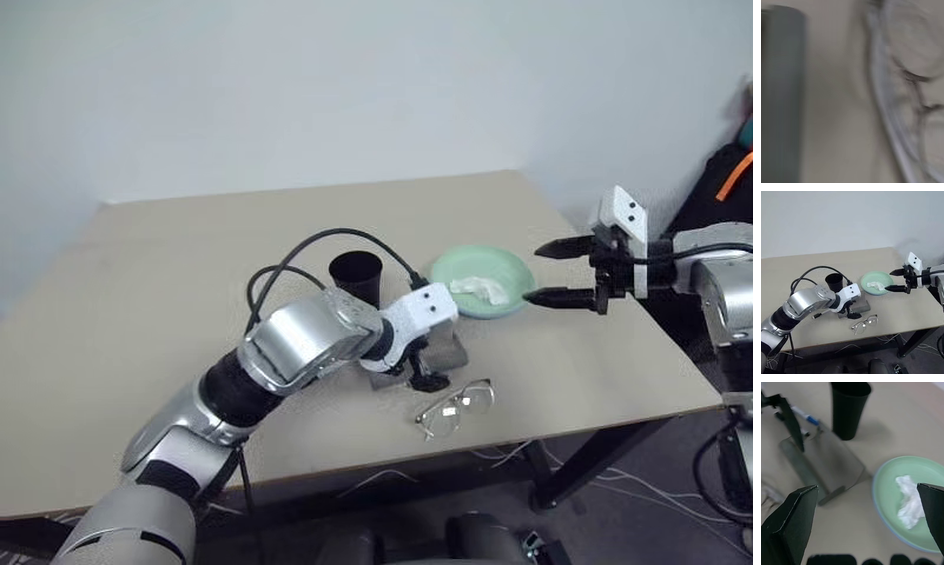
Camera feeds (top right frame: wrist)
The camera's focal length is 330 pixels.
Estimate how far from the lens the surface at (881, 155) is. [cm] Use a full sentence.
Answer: The range from the camera to the surface at (881, 155) is 17.6 centimeters.
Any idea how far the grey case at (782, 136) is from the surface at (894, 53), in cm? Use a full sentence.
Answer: In the real scene, the grey case at (782, 136) and the surface at (894, 53) are separated by 7.9 centimeters, point to point.
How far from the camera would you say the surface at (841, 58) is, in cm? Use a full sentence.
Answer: From the viewpoint of this photo, the surface at (841, 58) is 18.5 centimeters away.
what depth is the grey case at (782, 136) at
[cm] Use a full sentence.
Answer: Relative to the camera, the grey case at (782, 136) sits at a depth of 15.5 centimeters.
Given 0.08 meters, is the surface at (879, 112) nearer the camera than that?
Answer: no
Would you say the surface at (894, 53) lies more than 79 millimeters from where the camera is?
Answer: yes
